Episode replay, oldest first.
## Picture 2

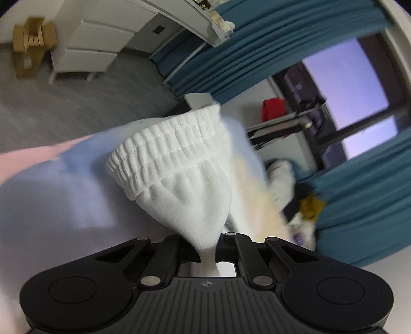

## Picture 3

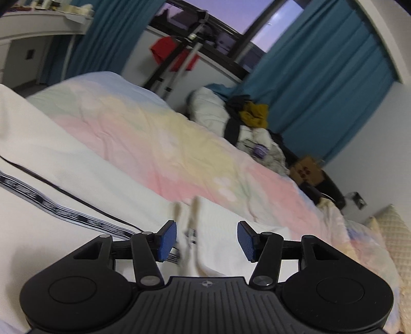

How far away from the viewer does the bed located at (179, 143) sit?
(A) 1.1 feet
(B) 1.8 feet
B
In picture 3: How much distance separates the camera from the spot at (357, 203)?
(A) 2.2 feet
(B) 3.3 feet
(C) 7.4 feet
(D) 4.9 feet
D
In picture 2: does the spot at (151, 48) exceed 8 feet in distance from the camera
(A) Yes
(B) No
B
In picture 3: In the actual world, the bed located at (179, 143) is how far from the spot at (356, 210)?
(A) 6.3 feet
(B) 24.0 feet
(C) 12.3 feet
A
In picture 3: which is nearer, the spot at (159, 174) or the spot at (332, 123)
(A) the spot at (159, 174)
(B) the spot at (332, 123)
A
